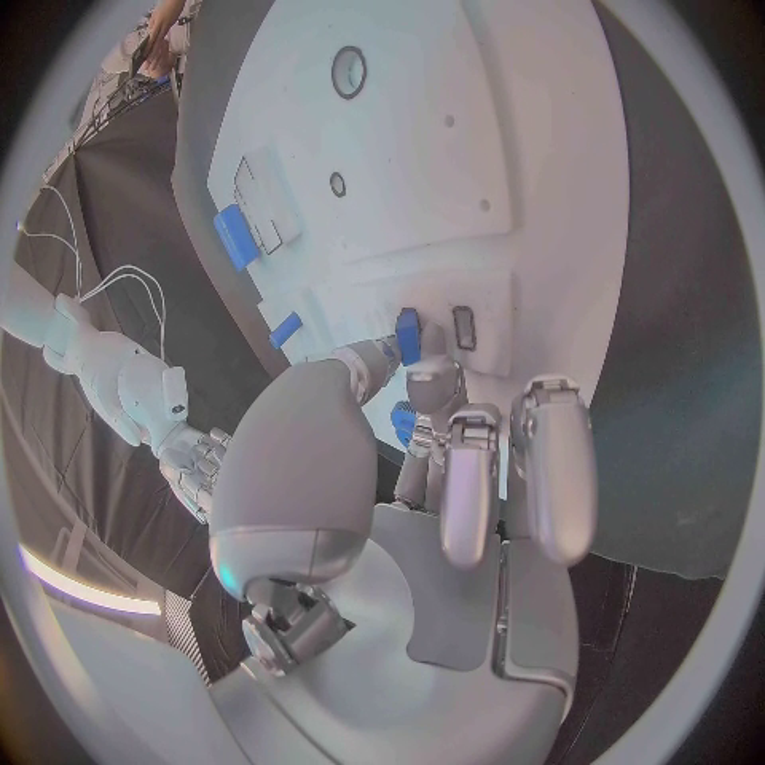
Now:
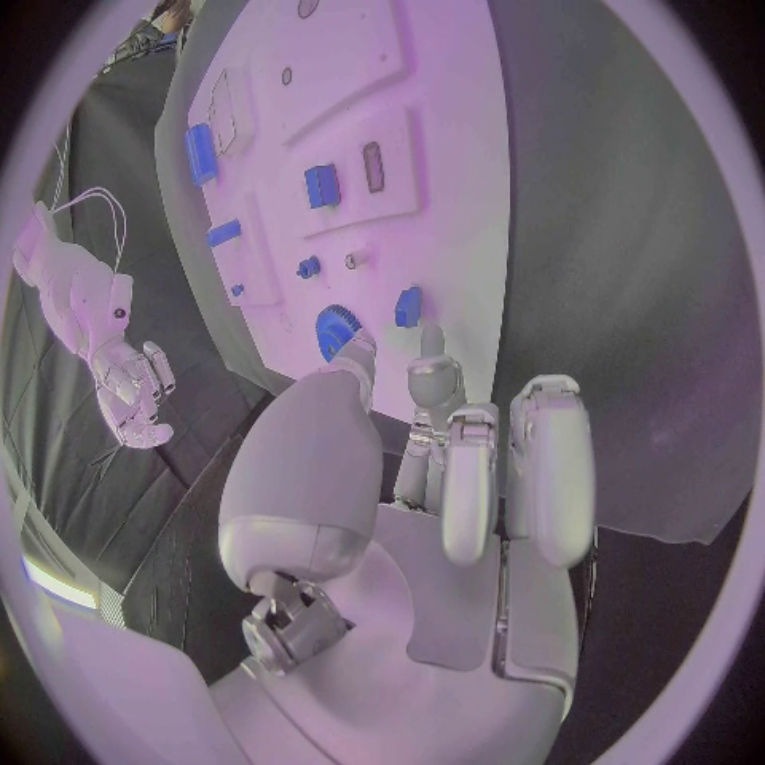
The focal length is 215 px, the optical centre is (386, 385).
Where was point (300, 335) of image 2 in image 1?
[373, 411]
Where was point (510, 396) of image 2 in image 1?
hidden
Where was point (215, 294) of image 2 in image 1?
[271, 347]
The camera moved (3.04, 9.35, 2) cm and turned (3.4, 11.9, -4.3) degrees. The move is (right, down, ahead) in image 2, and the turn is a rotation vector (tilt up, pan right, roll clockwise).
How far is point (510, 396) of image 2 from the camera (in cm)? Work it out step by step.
Same point in image 1: hidden, so can't triangulate
Estimated depth ≈ 15.2 cm
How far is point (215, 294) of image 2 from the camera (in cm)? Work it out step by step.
Same point in image 1: (271, 347)
Lens distortion: too large to triangulate
Estimated depth ≈ 36.9 cm
